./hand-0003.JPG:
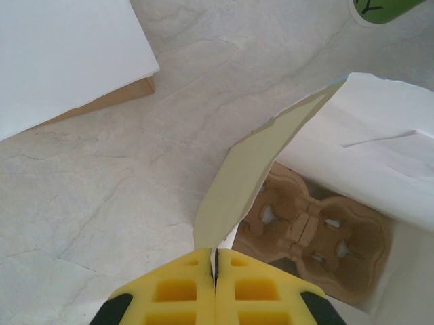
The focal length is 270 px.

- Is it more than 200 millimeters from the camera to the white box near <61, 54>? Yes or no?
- yes
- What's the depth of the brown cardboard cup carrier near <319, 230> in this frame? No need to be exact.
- 303 millimeters
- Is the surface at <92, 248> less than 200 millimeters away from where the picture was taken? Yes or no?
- no
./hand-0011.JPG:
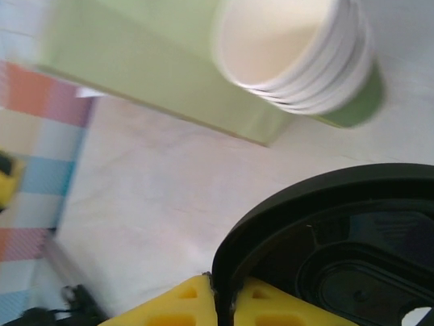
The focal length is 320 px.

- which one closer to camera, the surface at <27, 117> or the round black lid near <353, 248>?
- the round black lid near <353, 248>
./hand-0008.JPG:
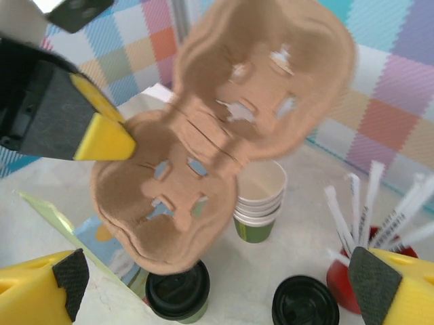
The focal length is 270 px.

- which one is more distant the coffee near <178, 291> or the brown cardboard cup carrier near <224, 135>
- the coffee
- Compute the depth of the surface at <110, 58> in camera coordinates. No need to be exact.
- 758 millimeters
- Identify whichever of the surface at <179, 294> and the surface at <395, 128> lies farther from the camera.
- the surface at <395, 128>
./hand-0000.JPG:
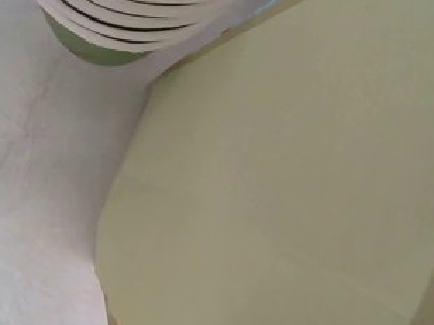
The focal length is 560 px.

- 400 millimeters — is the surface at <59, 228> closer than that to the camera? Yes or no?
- yes
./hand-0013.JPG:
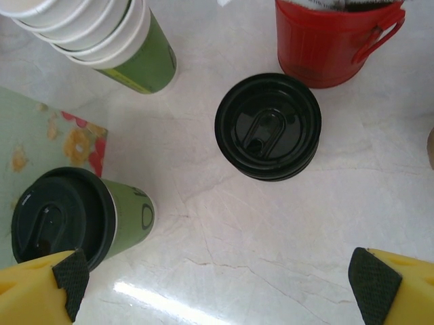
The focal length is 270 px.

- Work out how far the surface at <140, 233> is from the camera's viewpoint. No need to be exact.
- 261 millimeters
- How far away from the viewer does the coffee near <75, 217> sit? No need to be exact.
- 193 millimeters
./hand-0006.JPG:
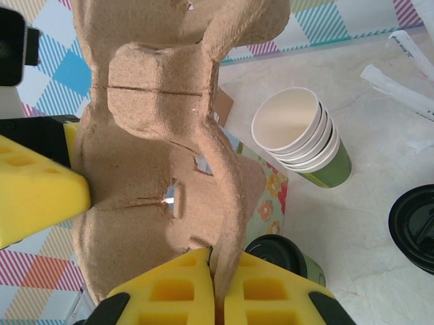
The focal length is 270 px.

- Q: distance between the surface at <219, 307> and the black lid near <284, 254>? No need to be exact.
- 262 millimeters
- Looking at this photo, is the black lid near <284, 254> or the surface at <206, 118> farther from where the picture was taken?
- the black lid near <284, 254>
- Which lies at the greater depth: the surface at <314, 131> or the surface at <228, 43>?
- the surface at <314, 131>
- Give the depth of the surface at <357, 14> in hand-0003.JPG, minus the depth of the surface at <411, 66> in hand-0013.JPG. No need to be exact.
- 78 millimeters
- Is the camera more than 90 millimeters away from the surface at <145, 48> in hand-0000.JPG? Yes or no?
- yes
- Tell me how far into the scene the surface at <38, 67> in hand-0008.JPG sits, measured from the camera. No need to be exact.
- 162 millimeters
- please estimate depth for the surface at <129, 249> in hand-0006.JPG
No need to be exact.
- 118 millimeters
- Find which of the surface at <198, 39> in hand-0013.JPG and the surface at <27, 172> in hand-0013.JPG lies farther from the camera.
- the surface at <198, 39> in hand-0013.JPG
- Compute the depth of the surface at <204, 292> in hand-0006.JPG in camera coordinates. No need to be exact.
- 62 millimeters
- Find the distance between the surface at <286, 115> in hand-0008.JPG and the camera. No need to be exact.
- 183 millimeters
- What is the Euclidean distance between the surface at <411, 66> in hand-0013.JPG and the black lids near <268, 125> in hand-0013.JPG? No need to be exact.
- 158 millimeters
